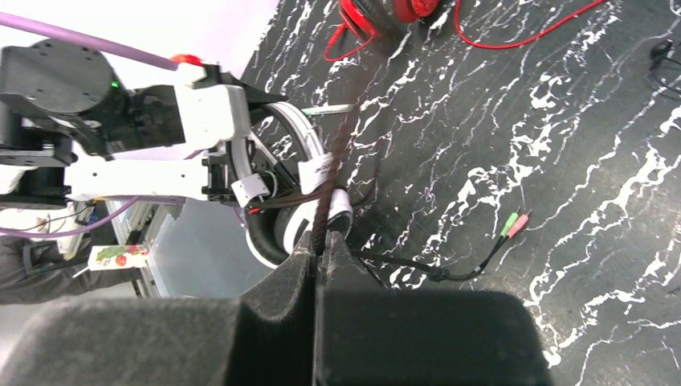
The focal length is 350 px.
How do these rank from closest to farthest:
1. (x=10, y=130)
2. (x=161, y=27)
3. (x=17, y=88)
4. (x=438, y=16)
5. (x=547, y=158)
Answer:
(x=17, y=88) < (x=10, y=130) < (x=547, y=158) < (x=438, y=16) < (x=161, y=27)

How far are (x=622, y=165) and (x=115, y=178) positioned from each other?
0.650 m

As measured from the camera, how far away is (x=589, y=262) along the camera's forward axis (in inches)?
14.42

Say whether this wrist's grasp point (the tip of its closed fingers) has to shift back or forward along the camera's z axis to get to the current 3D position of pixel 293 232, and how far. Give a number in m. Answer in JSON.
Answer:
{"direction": "forward", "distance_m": 0.231}

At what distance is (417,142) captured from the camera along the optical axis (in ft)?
1.654

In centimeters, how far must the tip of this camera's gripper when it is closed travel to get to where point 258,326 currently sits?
10.6

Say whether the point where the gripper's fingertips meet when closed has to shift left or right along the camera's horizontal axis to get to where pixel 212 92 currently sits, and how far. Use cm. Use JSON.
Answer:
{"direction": "left", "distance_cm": 8.8}

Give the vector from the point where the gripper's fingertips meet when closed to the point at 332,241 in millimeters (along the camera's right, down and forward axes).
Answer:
(5, -1, -22)

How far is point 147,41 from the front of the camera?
67.1 centimetres

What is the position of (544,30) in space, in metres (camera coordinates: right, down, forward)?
(0.244, -0.198, 0.412)

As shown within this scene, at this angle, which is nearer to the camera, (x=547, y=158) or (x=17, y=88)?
(x=17, y=88)

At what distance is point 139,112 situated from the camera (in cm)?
30.4

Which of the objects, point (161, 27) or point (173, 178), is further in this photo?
point (161, 27)

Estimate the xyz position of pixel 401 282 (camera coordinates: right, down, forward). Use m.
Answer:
(0.087, 0.123, 0.498)

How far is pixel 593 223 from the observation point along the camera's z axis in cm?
36.7

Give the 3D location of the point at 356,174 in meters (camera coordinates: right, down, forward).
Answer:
(0.026, -0.036, 0.567)

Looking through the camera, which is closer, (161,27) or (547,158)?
(547,158)

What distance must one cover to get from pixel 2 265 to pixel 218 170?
199.8cm

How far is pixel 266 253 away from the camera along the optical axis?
1.402 ft

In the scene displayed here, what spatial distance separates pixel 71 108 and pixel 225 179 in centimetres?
33.3

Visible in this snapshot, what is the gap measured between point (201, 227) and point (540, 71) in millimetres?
753

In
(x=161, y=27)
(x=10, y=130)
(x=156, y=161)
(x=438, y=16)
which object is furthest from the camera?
(x=161, y=27)

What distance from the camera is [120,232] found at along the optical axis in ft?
3.503

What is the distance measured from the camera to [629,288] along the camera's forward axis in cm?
34.4

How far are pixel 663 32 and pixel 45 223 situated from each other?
1.649 meters

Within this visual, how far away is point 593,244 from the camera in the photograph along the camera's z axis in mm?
365

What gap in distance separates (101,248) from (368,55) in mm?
867
